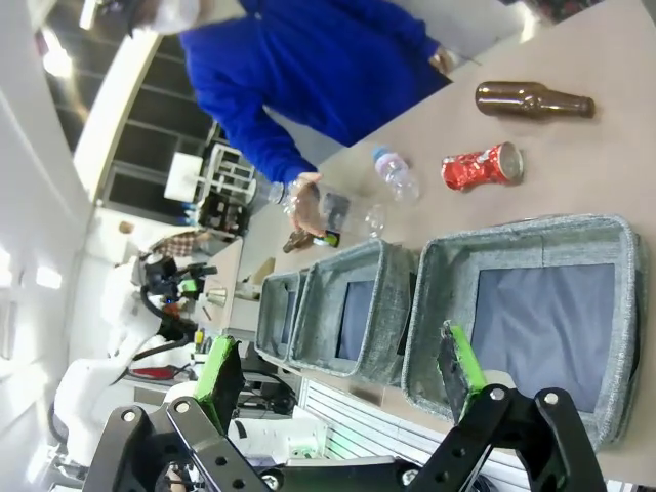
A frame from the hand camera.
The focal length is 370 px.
- the point at (349, 274) z-depth: 31.4 in
- the Can basket near (511, 228) range from camera: 14.6 in
- the red can near (482, 167) z-depth: 18.8 in
